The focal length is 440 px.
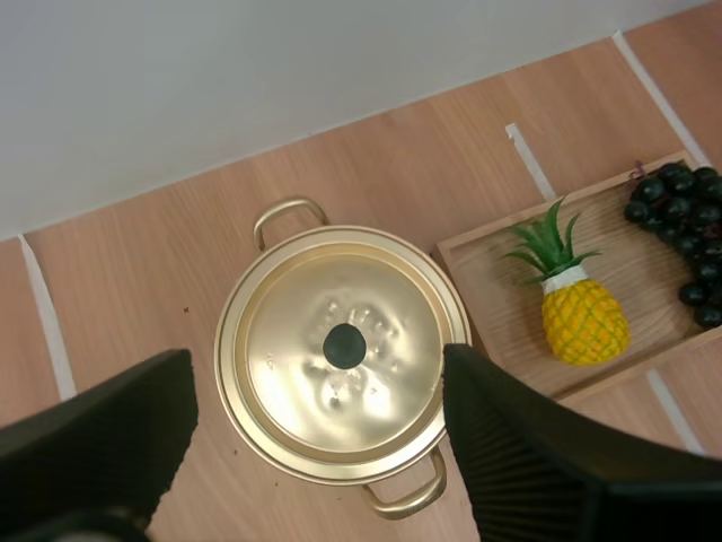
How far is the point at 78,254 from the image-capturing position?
374 mm

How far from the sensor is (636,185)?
1.230 feet

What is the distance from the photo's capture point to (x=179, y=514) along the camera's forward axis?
1.064ft

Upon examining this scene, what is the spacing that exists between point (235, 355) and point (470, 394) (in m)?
0.227

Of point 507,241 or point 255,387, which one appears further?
point 507,241

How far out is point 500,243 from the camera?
0.390 metres

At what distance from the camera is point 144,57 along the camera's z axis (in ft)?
0.863

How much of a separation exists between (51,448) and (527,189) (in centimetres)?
41.4

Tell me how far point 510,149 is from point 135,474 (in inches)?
16.35

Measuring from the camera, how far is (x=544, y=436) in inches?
2.64

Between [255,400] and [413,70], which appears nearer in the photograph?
[255,400]

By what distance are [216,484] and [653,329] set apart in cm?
38.2

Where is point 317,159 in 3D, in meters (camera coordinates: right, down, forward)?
(-0.048, -0.103, 0.413)

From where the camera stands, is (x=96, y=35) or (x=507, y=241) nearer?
(x=96, y=35)

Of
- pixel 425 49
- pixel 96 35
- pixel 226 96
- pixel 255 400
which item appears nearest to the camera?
pixel 96 35

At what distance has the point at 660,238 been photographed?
1.280 feet

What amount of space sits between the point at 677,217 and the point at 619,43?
22.4cm

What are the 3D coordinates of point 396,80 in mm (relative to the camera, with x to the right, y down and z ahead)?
(25, -170, 393)

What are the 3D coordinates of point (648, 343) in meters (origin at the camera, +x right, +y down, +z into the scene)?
(0.239, 0.064, 0.372)

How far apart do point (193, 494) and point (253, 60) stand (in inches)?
12.60

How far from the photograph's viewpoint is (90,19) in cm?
22.9

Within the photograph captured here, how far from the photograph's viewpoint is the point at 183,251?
381 mm

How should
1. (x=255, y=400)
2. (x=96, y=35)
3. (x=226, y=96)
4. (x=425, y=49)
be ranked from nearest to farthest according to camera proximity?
(x=96, y=35) → (x=255, y=400) → (x=226, y=96) → (x=425, y=49)
